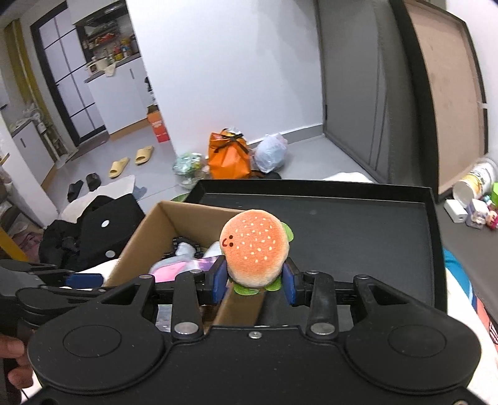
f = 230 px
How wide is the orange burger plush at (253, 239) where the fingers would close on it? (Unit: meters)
0.037 meters.
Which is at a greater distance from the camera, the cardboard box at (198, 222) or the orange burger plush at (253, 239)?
The cardboard box.
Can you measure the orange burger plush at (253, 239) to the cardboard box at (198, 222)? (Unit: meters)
0.184 meters.
